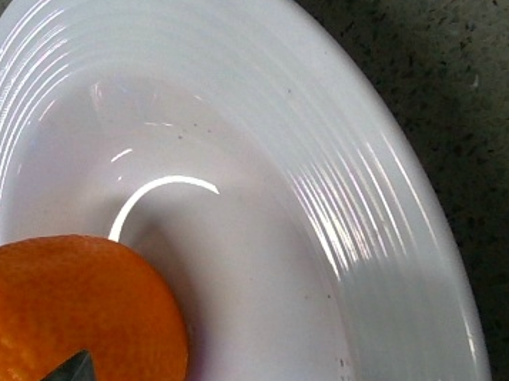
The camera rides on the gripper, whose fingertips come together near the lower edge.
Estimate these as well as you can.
axial distance tip to the plate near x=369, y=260: 0.5 inches
the orange range from camera: 5.7 inches
the plate left/right of gripper: right
L/R offset from the gripper to the orange: 2.4 inches to the left
